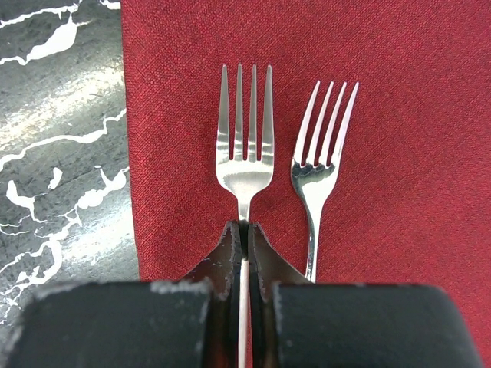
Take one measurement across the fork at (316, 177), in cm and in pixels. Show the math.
Physical size ~ 2.6 cm
Edge pixels: (290, 172), (335, 182)
Size in the image = sqrt((335 - 290)**2 + (182 - 172)**2) = 46 px
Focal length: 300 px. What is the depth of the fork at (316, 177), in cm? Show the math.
Depth = focal length * physical size / size in the image = 300 * 2.6 / 46 = 17.0 cm
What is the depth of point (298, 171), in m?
0.16
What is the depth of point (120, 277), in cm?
16.6
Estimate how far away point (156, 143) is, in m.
0.14
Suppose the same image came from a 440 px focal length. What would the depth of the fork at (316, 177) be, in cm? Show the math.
Depth = focal length * physical size / size in the image = 440 * 2.6 / 46 = 24.9 cm
